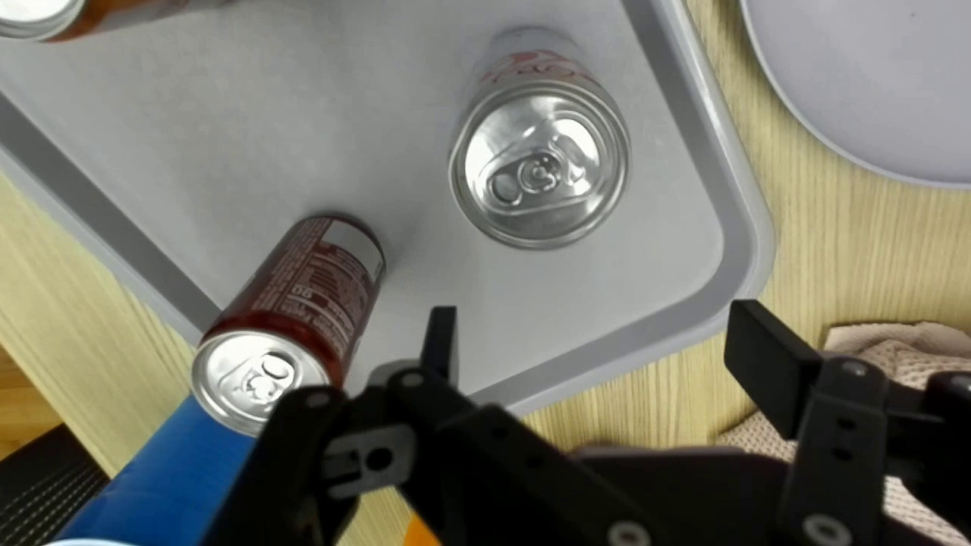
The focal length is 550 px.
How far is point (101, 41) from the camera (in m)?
0.249
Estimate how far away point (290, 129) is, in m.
0.267
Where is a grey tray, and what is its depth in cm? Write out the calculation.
Position in the image: (200, 126)
Edges: (46, 206), (765, 206)
Size in pixels = 765 - 46 = 719 px
Actual size ~ 35.1 cm
Distance = focal length * actual size / size in pixels = 550 * 35.1 / 719 = 26.8 cm
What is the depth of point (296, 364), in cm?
20.5
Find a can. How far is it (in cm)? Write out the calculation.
Position in the image: (541, 145)
Edges: (461, 116), (628, 169)
Size in pixels = sqrt((628 - 461)**2 + (169 - 116)**2) = 175 px
Actual size ~ 5.2 cm
Distance = focal length * actual size / size in pixels = 550 * 5.2 / 175 = 16.3 cm
